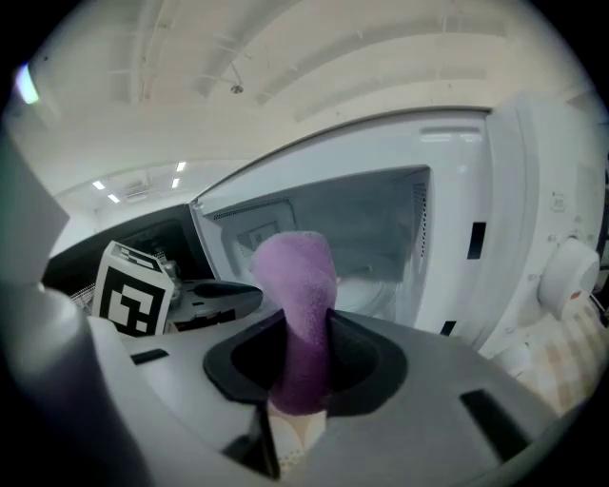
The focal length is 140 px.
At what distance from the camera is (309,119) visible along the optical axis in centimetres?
392.1

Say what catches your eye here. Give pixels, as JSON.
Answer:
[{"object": "purple cloth", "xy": [296, 285]}]

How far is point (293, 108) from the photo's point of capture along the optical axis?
131.27 inches
